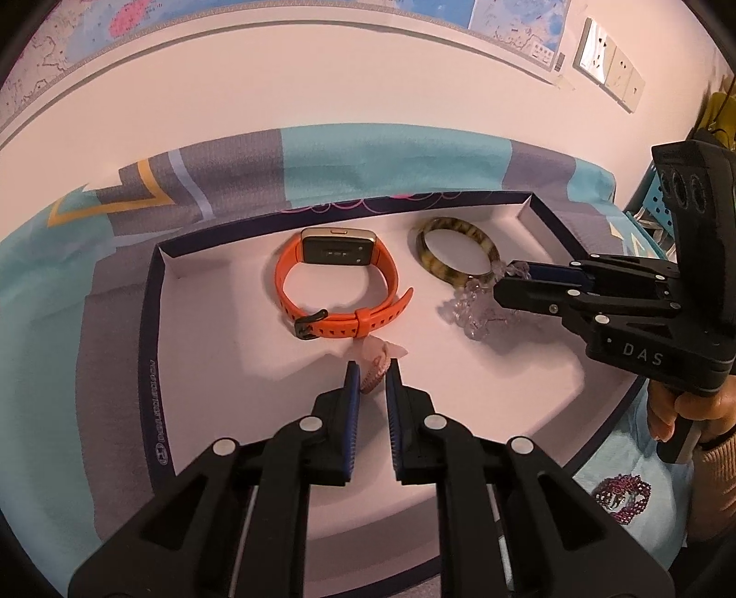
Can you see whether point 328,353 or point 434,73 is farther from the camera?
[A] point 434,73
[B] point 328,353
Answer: A
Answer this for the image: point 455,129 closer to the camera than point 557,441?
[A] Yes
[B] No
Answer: B
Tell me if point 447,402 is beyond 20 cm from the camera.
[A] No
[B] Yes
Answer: A
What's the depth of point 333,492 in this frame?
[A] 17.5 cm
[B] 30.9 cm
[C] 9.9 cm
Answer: C
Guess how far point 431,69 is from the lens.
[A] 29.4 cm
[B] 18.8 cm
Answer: B
